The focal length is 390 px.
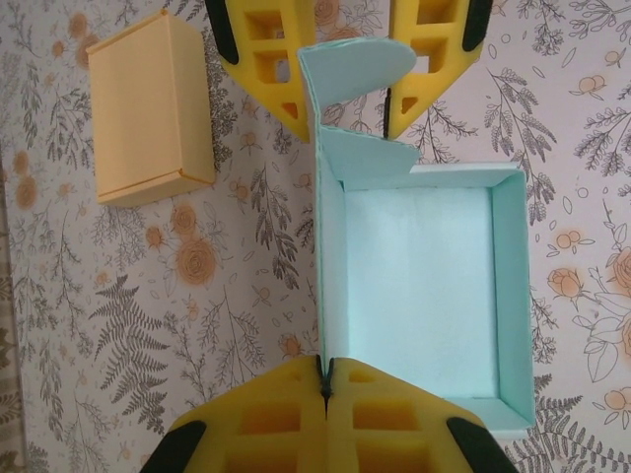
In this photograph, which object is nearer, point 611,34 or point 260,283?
point 611,34

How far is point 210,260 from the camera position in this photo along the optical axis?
34.5 cm

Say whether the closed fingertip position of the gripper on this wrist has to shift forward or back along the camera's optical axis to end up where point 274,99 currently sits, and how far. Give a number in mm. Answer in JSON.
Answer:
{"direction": "forward", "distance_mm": 30}

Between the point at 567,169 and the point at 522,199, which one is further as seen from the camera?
the point at 567,169

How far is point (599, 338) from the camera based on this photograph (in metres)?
0.23

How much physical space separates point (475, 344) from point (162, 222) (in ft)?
0.96

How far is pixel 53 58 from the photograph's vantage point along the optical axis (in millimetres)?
451

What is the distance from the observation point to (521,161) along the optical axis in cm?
25.3

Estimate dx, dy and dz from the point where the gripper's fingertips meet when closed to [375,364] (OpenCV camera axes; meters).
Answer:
(0.037, 0.053, 0.170)

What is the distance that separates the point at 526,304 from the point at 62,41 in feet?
1.80

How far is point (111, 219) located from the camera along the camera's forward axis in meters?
0.40

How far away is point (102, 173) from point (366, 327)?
27.1 cm

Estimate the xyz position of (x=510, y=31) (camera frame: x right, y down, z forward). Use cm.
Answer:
(13.1, -14.1, 26.1)

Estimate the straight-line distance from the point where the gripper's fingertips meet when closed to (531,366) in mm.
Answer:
172

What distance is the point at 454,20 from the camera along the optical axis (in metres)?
0.10

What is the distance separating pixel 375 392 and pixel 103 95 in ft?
1.26

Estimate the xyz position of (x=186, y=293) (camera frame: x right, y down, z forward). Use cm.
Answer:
(-12.1, 5.2, 35.3)

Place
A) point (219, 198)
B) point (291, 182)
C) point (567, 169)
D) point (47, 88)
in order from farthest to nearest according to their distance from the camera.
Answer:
point (47, 88)
point (219, 198)
point (291, 182)
point (567, 169)

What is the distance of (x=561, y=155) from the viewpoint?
9.64 inches

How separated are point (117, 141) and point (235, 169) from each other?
0.356ft

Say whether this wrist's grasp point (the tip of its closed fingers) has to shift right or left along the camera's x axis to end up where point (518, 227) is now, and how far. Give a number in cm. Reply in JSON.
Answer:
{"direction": "right", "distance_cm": 11.4}

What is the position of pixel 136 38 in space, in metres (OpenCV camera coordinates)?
(-0.163, -0.178, 0.341)

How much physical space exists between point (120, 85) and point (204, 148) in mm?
97

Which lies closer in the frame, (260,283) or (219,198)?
(260,283)

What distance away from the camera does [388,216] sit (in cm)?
26.5

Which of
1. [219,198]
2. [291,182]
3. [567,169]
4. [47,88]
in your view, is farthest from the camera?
[47,88]

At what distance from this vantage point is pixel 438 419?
0.207 ft
